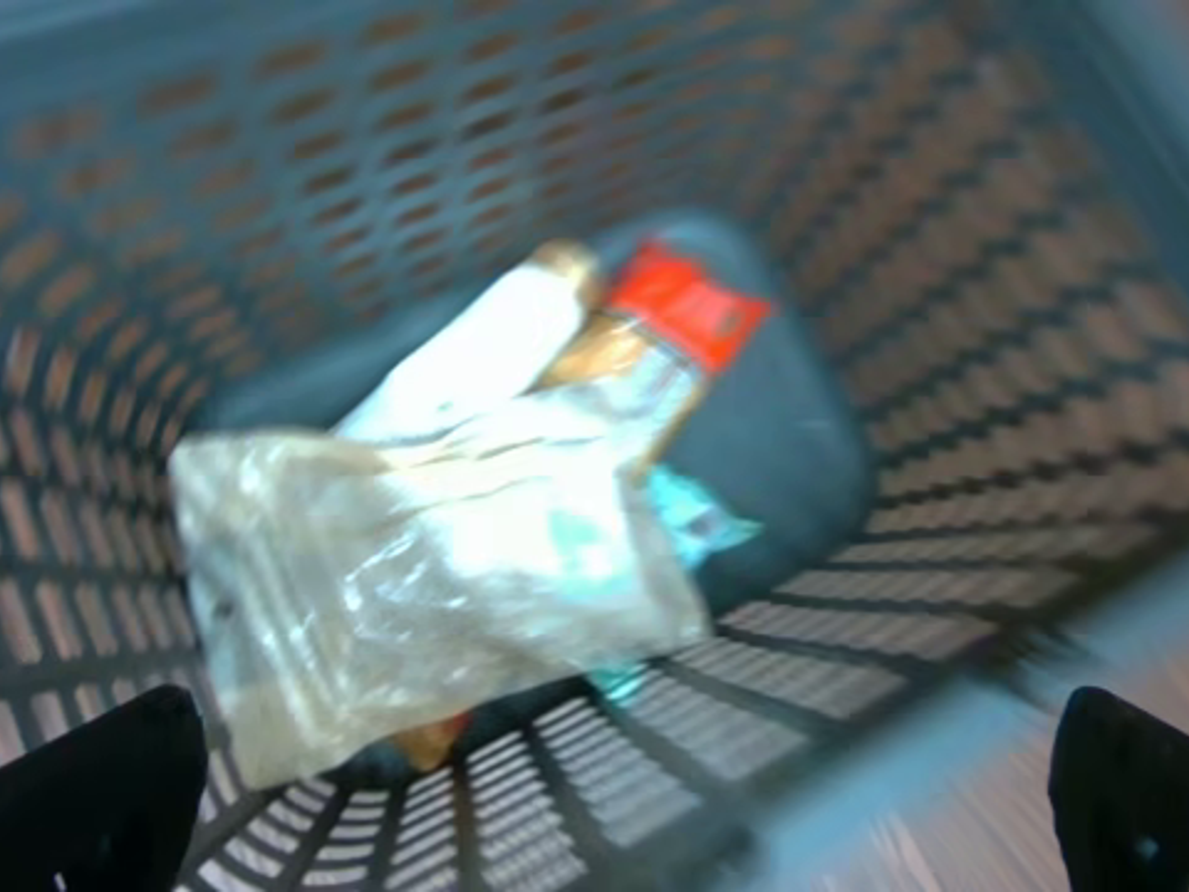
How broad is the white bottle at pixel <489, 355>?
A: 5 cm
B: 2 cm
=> A: 5 cm
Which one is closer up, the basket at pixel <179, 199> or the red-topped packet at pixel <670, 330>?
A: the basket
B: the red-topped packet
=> A: the basket
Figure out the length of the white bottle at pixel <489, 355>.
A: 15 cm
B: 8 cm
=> A: 15 cm
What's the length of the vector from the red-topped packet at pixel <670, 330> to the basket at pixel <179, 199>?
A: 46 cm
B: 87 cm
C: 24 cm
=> C: 24 cm
